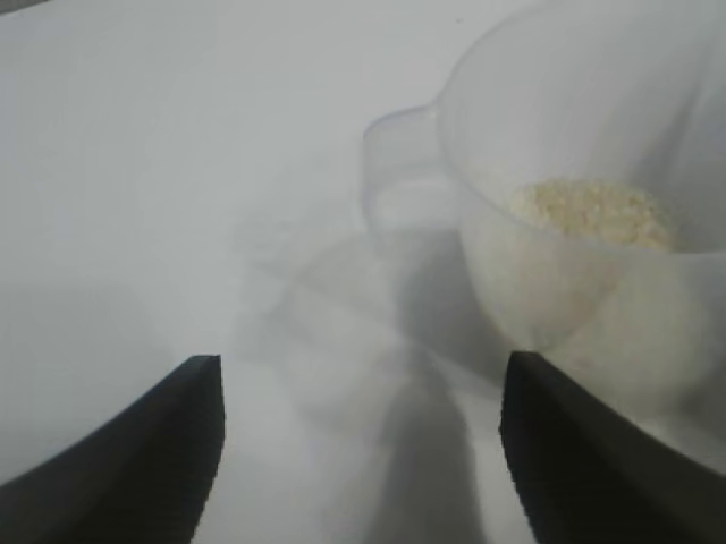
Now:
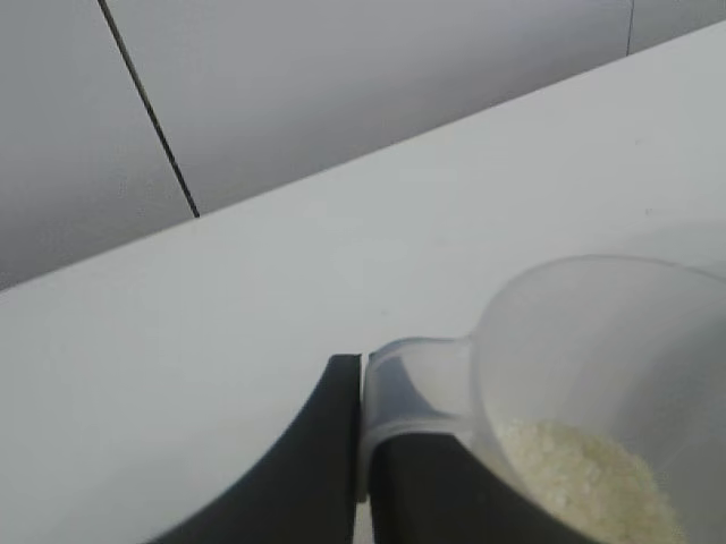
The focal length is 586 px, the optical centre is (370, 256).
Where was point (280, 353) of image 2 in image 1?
[355, 31]
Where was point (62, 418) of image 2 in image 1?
[153, 65]
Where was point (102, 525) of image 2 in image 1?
[174, 144]
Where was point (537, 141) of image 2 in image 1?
out of view
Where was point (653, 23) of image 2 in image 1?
out of view
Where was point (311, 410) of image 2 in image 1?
on the gripper
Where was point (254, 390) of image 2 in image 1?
[323, 60]
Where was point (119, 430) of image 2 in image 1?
[199, 78]
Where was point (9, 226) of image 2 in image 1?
out of view
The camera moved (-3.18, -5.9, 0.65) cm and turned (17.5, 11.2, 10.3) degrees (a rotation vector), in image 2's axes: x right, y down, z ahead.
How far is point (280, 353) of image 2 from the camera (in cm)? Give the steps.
In image 1: (355, 31)
Lens distortion: small
Without the rotation = (355, 31) rotated by (-17.5, -11.2, -10.3) degrees = (220, 232)
Parallax in y = 232 - 353 = -121 px
Pixels from centre = 232 - 256 = -24 px
Depth = (focal length · move down - pixels from centre · move ahead) / parallax = (586 · (-5.9) - (-24) · 0.65) / (-121) = (-3457.4 - (-15.6)) / (-121) = -3441.8 / (-121) = 28.4 cm
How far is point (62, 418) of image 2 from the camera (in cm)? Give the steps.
In image 1: (153, 65)
Lens distortion: small
Without the rotation = (153, 65) rotated by (-17.5, -11.2, -10.3) degrees = (6, 295)
Parallax in y = 295 - 418 = -123 px
Pixels from centre = 295 - 256 = 39 px
Depth = (focal length · move down - pixels from centre · move ahead) / parallax = (586 · (-5.9) - 39 · 0.65) / (-123) = (-3457.4 - 25.35) / (-123) = -3482.75 / (-123) = 28.3 cm
